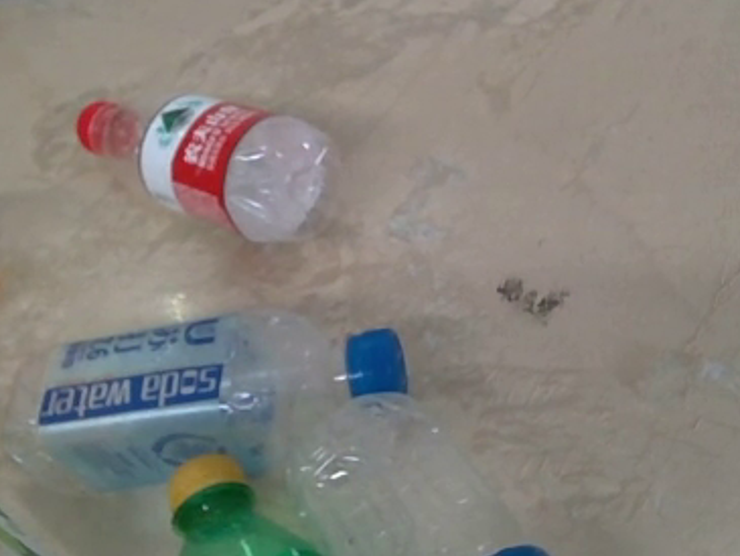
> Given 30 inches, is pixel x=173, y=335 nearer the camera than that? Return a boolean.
True
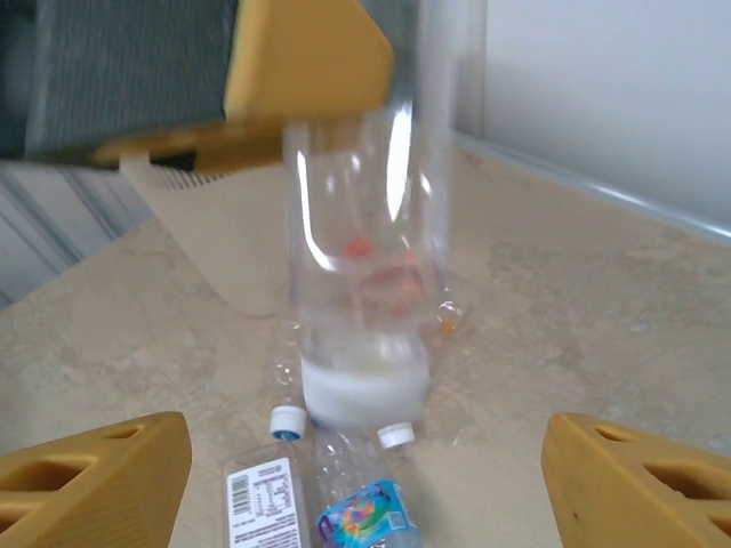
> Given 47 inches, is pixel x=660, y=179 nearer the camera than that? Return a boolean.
True
